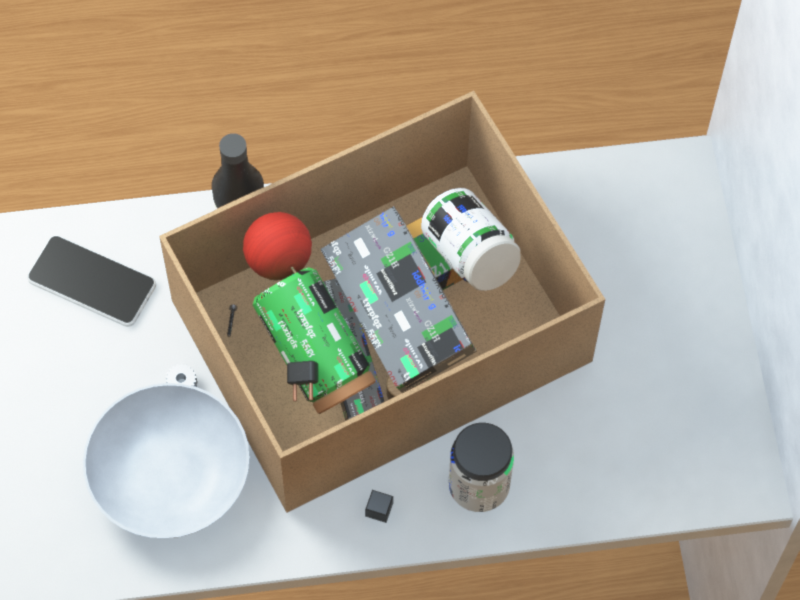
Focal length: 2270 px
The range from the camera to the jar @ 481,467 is 8 feet.
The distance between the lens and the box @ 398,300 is 8 feet.
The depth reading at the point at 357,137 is 12 feet.
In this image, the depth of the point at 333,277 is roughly 9 feet.
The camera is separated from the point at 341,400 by 8 feet.
